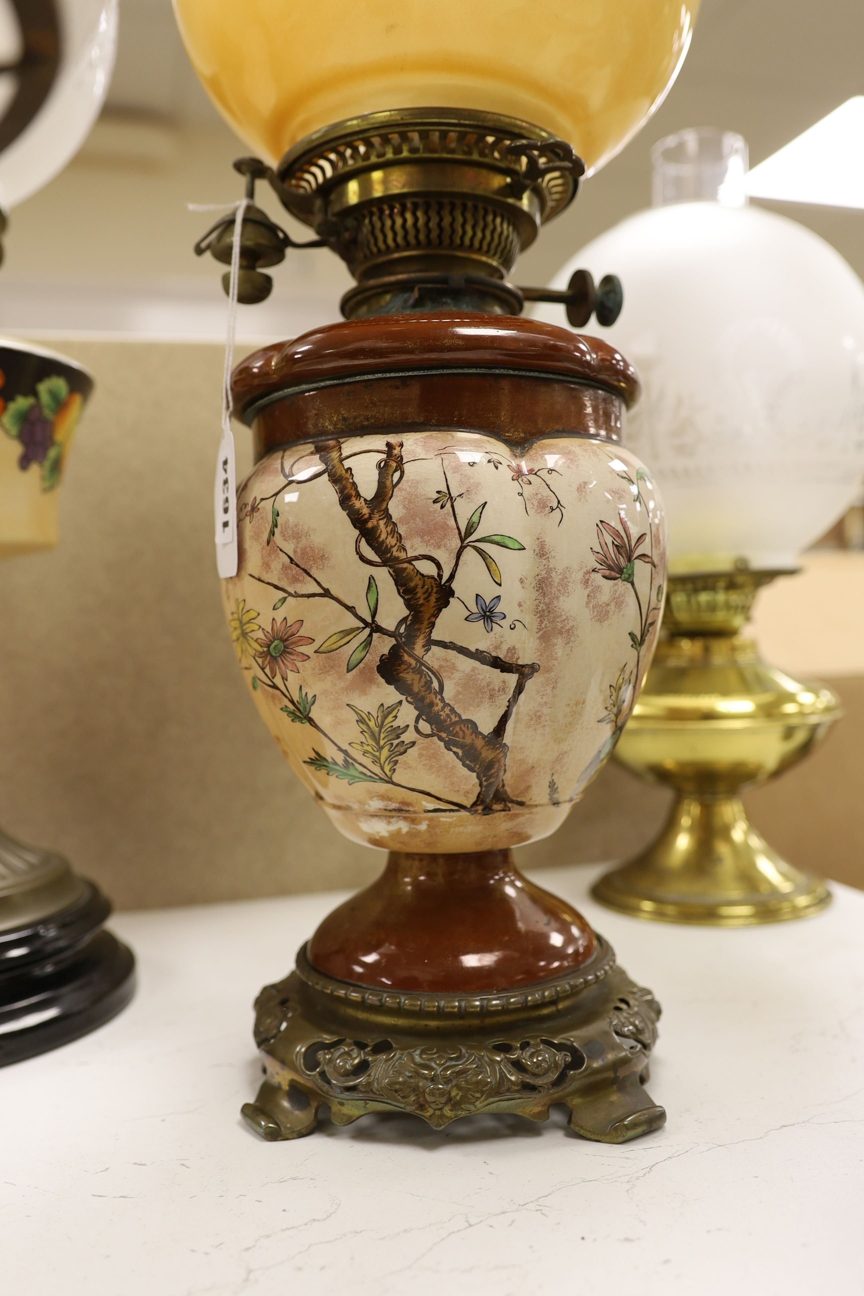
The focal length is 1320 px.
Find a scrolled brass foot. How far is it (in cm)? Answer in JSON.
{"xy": [281, 1112], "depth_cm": 51.1}
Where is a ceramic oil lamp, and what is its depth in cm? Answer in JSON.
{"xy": [450, 706], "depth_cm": 49.5}
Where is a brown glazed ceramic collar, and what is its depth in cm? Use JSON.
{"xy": [426, 355], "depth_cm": 49.4}
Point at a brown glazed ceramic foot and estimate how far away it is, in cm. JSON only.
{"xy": [451, 928], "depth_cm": 53.5}
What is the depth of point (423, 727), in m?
0.498
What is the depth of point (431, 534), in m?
0.480
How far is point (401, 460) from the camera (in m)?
0.485
